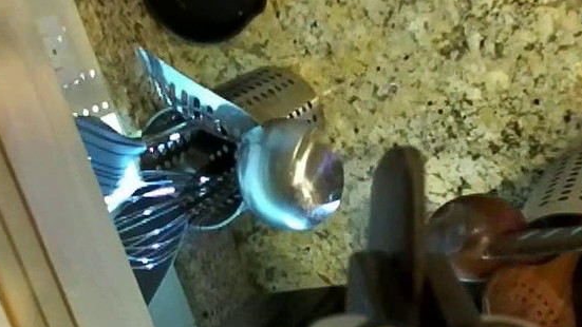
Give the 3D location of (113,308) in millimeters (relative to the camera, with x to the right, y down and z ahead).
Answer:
(-76, 62, 324)

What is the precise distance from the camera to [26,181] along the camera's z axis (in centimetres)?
29.8

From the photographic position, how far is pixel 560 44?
0.721 m

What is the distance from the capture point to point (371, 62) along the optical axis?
2.636 feet

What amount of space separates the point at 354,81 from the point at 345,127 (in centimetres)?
5.0

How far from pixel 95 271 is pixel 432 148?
0.535 meters

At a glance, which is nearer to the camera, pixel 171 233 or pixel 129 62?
pixel 171 233

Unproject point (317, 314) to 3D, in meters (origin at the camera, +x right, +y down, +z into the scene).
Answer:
(0.029, 0.167, 0.842)

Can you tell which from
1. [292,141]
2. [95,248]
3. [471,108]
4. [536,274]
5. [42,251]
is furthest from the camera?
[471,108]

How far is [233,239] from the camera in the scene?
94.1 cm

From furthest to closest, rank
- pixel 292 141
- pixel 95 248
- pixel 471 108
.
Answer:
pixel 471 108 → pixel 292 141 → pixel 95 248

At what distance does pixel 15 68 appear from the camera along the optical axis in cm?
30.3

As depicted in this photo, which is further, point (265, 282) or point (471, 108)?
point (265, 282)

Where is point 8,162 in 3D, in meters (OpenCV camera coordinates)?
(-0.108, 0.000, 0.294)

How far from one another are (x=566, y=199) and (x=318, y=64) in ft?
1.044

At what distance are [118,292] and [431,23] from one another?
520 millimetres

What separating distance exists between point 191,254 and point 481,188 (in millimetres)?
325

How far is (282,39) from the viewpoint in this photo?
2.744ft

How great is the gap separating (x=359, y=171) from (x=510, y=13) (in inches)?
8.78

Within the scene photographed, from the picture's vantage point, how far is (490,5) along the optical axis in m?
0.736

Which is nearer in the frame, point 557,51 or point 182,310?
point 557,51

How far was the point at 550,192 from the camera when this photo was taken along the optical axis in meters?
0.645

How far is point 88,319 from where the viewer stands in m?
0.311
